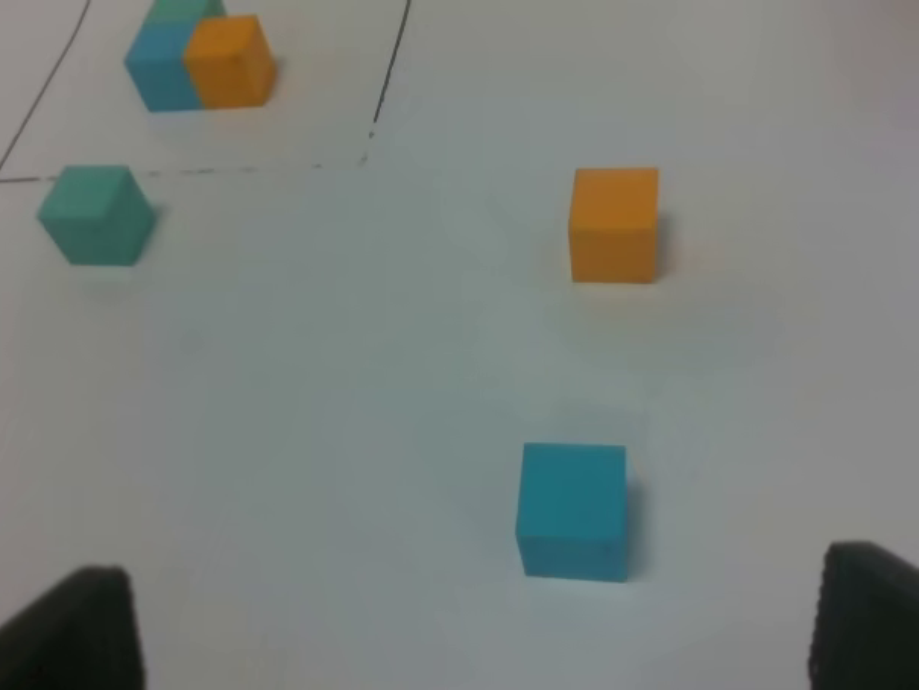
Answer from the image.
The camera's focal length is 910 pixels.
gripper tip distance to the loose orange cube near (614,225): 34 cm.
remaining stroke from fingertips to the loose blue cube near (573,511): 21 cm.
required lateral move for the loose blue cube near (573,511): Right.
